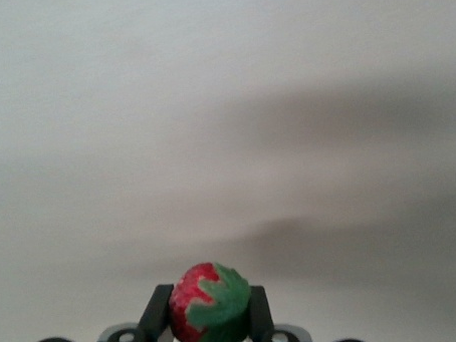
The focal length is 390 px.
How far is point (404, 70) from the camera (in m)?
0.18
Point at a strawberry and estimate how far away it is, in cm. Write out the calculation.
Position in the image: (210, 296)
Edge pixels: (169, 308), (246, 308)
Apparent size = 246 - 169 = 77 px
Actual size ~ 2.7 cm
Depth = focal length * actual size / apparent size = 390 * 2.7 / 77 = 13.7 cm
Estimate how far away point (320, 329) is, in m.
0.22
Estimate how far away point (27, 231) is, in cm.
23.0
